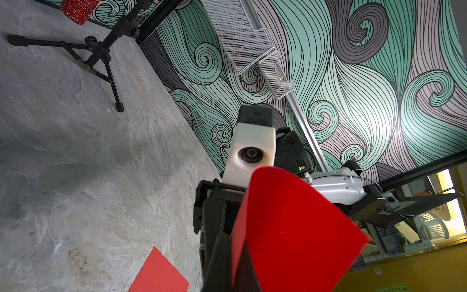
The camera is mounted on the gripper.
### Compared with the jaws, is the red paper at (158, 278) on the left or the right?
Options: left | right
left

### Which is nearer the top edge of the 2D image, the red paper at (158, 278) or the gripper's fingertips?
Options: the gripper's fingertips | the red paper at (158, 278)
the gripper's fingertips

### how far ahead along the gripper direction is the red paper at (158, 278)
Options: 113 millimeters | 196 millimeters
113 millimeters

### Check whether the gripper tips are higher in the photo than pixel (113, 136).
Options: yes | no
no

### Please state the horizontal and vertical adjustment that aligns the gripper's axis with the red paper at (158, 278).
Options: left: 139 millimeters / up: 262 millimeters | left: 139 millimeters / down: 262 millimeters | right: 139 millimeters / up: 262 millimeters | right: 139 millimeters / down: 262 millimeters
left: 139 millimeters / down: 262 millimeters

